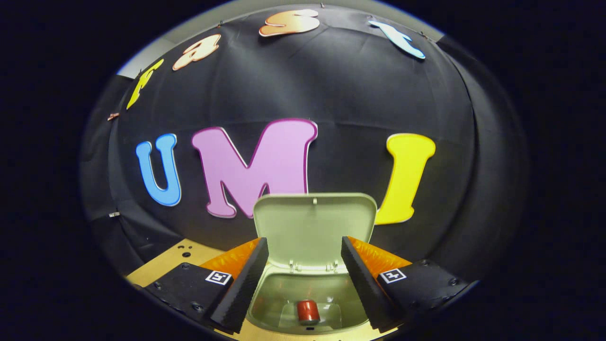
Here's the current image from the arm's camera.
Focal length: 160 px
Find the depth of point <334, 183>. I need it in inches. ~14.2 in
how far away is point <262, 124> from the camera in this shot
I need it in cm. ~32.5 cm
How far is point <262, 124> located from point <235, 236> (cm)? ~43.6 cm
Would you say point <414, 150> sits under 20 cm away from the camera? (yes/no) No
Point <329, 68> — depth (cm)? ~26.7 cm
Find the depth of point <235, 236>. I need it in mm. ~473 mm
